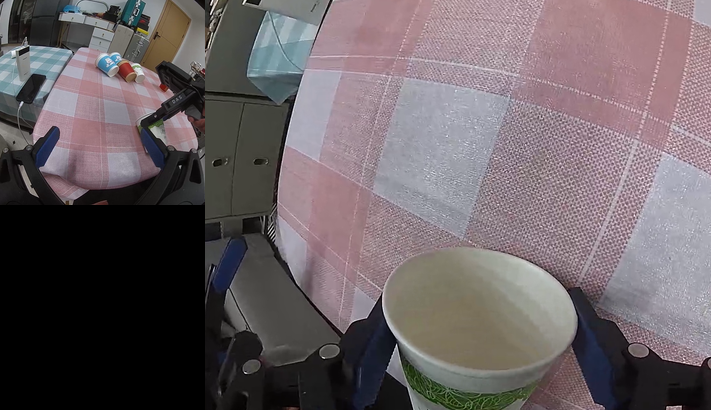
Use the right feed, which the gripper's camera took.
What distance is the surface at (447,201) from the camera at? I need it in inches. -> 6.3 inches from the camera.
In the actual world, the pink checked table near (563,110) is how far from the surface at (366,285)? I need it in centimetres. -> Close to 17.4 centimetres.
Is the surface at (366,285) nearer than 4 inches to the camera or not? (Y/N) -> N
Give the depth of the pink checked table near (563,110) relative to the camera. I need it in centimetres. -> Its depth is about 12.4 centimetres.
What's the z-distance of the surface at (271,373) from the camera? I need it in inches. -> Approximately 2.5 inches.
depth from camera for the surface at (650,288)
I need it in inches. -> Close to 4.2 inches.
